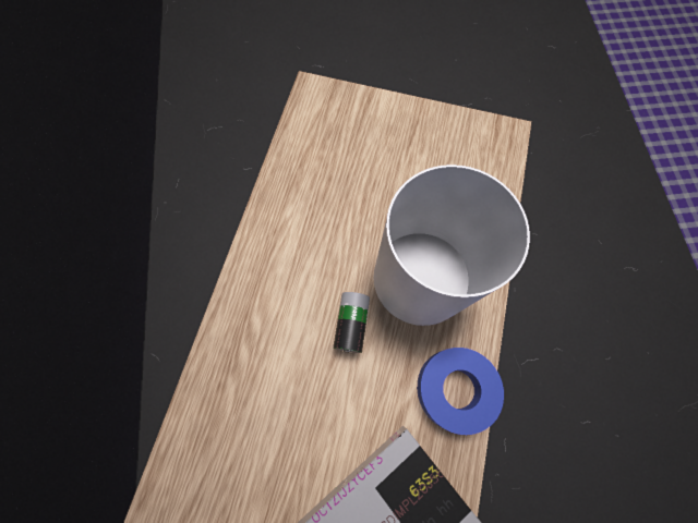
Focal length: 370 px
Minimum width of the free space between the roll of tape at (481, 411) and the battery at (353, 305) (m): 0.054 meters
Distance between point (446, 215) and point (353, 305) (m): 0.112 meters
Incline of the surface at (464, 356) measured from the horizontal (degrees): 0 degrees
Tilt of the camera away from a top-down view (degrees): 18 degrees
